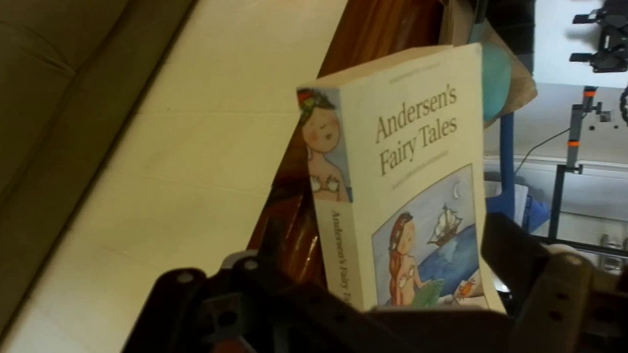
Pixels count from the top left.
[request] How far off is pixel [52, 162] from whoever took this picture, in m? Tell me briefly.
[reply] Pixel [52, 162] lies at roughly 0.424 meters from the camera.
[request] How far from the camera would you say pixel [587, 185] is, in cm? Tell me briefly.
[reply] The z-distance from the camera to pixel [587, 185] is 228.0 centimeters.
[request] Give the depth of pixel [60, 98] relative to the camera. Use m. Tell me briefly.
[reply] Measured from the camera, pixel [60, 98] is 0.407 meters away.
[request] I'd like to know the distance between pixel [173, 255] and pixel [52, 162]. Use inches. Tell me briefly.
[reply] The estimated distance from pixel [52, 162] to pixel [173, 255] is 8.3 inches.
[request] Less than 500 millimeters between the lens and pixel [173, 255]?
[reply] Yes
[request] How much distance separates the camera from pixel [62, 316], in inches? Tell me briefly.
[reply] Pixel [62, 316] lies at roughly 15.4 inches from the camera.
